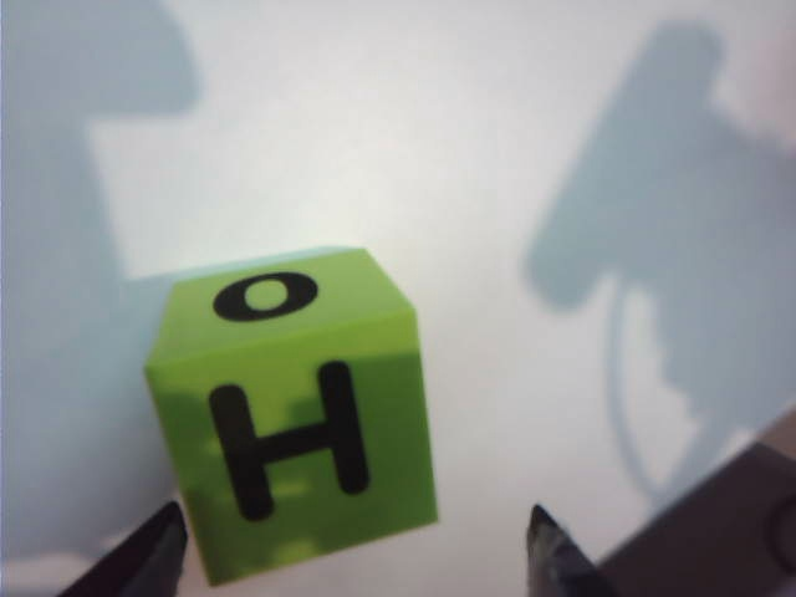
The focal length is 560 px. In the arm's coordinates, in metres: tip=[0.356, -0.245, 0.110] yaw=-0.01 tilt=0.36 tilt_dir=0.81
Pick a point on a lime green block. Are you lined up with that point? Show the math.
Lime green block: pixel (266, 357)
Going straight down, the gripper lands at: (336, 459)
Gap right in the image ~ -0.013 m
Gap up in the image ~ 0.023 m
Image right, in the arm's axes = (cos(yaw), sin(yaw)) = (cos(-0.01), sin(-0.01)) = (1.000, -0.010)
Image up, in the arm's axes = (-sin(yaw), cos(yaw)) = (0.010, 1.000)
Move = gap right * image right + gap up * image up = -0.013 * (1.000, -0.010) + 0.023 * (0.010, 1.000) = (-0.013, 0.023) m
New position = tip + move = (0.356, -0.245) + (-0.013, 0.023) = (0.343, -0.222) m
Length of the move = sqrt((-0.013)**2 + 0.023**2) = 0.026 m
Lined up (within 0.02 m)? 0.026 >= 0.02, so no
